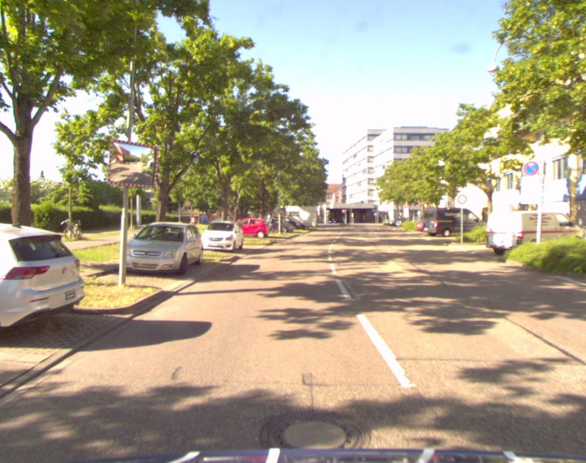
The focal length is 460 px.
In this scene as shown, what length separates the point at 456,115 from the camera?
2991cm

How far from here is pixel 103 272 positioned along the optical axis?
1275cm

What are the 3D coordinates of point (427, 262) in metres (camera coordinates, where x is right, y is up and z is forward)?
(5.24, -1.20, 18.17)

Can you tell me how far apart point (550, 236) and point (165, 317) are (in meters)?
18.1

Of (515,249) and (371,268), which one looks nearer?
(371,268)

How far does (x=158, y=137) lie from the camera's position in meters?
17.9

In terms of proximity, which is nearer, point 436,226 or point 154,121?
point 154,121

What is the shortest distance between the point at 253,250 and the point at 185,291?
13421 mm

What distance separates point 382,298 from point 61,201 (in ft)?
101

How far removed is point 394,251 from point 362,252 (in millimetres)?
2337

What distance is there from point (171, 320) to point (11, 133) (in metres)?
5.18

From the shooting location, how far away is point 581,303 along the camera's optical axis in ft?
31.6

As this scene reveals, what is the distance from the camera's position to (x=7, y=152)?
29.4ft

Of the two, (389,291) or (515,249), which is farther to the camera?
(515,249)

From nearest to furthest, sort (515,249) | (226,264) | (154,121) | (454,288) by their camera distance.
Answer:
(454,288), (154,121), (226,264), (515,249)

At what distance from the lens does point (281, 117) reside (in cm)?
1772

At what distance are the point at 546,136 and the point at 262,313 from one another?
45.3 ft

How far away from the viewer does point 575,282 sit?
1304 cm

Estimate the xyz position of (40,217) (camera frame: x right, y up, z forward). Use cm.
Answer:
(-1538, 84, 2713)

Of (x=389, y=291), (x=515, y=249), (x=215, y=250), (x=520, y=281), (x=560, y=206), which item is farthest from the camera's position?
(x=560, y=206)

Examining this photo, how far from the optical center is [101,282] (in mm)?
11479

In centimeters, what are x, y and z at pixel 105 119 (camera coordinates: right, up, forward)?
(-625, 372, 1477)

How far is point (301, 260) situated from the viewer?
62.5 ft
